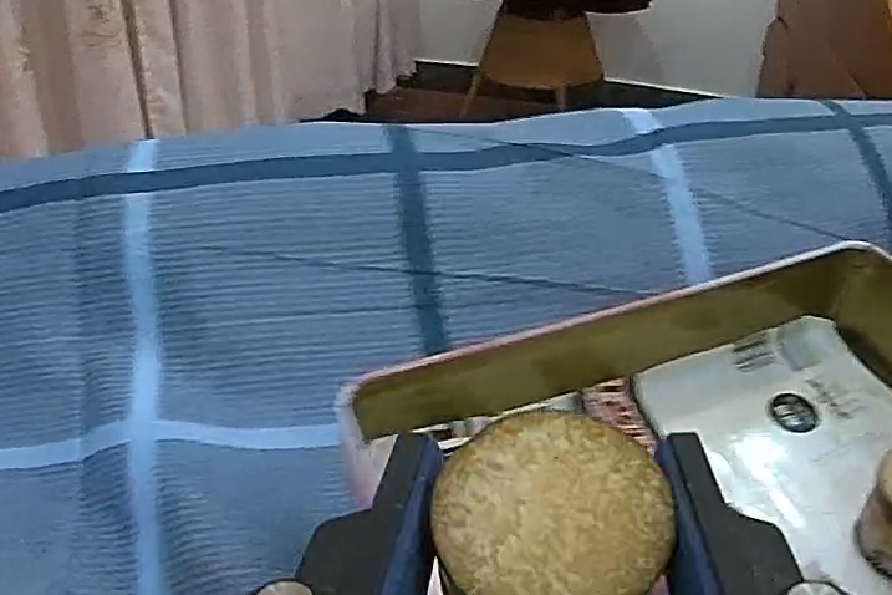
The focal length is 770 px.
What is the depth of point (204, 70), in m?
1.491
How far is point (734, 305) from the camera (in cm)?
25.7
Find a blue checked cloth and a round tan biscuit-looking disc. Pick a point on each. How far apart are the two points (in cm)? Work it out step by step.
Blue checked cloth: at (45, 392), depth ≈ 23.1 cm
Round tan biscuit-looking disc: at (549, 517), depth ≈ 9.8 cm
Offset in the image plane ≈ 18.0 cm
Depth offset = 23.1 - 9.8 = 13.3 cm
Total distance = √(offset in the image plane² + depth offset²) = √(18.0² + 13.3²) = 22.4 cm
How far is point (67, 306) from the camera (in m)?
0.245
